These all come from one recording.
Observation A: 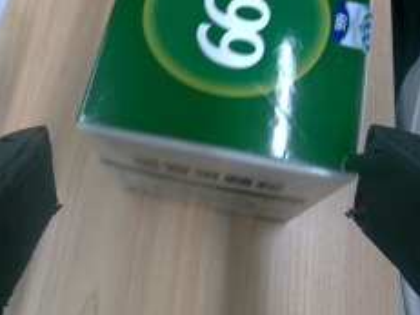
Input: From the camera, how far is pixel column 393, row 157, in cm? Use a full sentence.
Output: The estimated depth of pixel column 393, row 157 from the camera is 9 cm.
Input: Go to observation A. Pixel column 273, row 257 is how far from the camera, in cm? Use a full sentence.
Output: The distance between the camera and pixel column 273, row 257 comes out to 17 cm.
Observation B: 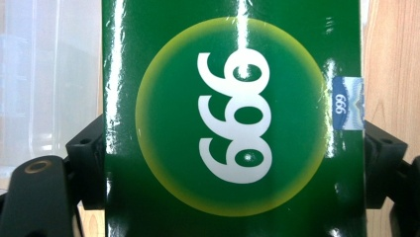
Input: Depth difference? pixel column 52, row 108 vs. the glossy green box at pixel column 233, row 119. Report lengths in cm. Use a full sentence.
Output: Seen from the camera, pixel column 52, row 108 lies further off than the glossy green box at pixel column 233, row 119 by about 18 cm.
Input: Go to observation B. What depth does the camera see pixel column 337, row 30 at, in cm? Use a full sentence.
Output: Along the camera's viewing axis, pixel column 337, row 30 is 6 cm out.
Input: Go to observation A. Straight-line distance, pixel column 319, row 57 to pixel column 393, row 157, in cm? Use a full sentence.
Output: Going straight from pixel column 319, row 57 to pixel column 393, row 157 covers 4 cm.
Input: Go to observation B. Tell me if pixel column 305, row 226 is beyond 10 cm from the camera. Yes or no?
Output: no
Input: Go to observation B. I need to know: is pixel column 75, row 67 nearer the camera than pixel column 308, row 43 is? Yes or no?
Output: no
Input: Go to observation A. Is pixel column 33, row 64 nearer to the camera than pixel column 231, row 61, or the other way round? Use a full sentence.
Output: Depth-wise, of pixel column 231, row 61 and pixel column 33, row 64, the nearer is pixel column 231, row 61.
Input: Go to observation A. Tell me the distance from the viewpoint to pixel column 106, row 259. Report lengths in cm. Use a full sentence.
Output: The depth of pixel column 106, row 259 is 17 cm.
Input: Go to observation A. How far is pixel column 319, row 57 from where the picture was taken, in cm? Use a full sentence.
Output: The range from the camera to pixel column 319, row 57 is 11 cm.
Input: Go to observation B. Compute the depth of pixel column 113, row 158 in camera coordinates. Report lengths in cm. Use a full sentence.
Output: The estimated depth of pixel column 113, row 158 from the camera is 7 cm.
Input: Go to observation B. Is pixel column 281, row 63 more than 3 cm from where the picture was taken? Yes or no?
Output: yes
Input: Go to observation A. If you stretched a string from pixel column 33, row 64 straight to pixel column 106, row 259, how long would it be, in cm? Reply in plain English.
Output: Straight-line distance, pixel column 33, row 64 to pixel column 106, row 259: 10 cm.
